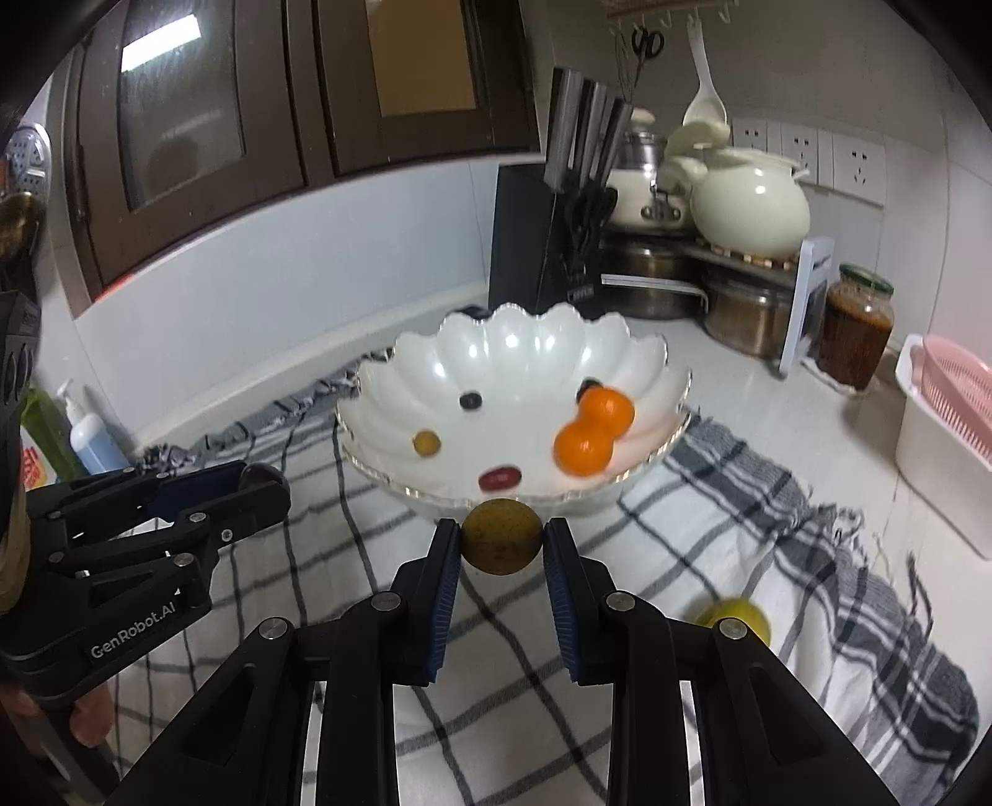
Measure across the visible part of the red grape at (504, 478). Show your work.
Physical size ~ 3.2 cm
Edge pixels: (479, 484), (521, 475)
Apparent size = sqrt((521 - 479)**2 + (484 - 475)**2) = 43 px
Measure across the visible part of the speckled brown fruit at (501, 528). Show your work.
Physical size ~ 2.6 cm
Edge pixels: (501, 498), (501, 576)
Apparent size = 576 - 498 = 78 px
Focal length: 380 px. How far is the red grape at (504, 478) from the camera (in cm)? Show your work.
Depth = focal length * physical size / apparent size = 380 * 3.2 / 43 = 28.3 cm
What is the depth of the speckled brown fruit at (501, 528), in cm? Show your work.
Depth = focal length * physical size / apparent size = 380 * 2.6 / 78 = 12.7 cm
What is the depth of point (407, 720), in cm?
15.9
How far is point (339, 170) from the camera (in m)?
0.409
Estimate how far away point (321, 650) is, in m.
0.062
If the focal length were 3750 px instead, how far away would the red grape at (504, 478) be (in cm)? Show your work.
Depth = focal length * physical size / apparent size = 3750 * 3.2 / 43 = 279.1 cm
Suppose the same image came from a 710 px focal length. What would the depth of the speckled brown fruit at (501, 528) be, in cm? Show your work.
Depth = focal length * physical size / apparent size = 710 * 2.6 / 78 = 23.7 cm
